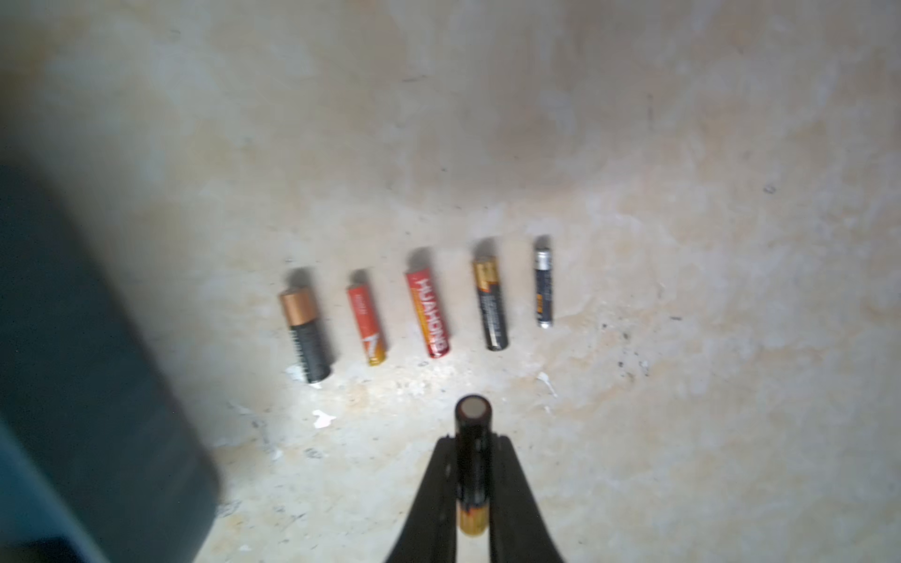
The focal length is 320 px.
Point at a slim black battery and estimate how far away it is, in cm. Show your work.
Location: (486, 264)
Edge pixels: (483, 257), (498, 350)
Size in the image = √((498 − 483)² + (350 − 257)²) = 94 px
True size ≈ 5.0 cm
Distance = focal length × true size ÷ size in the image = 320 × 5.0 ÷ 94 = 17.0 cm
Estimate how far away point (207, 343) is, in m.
0.173
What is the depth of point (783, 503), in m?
0.244
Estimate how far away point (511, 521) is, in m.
0.062
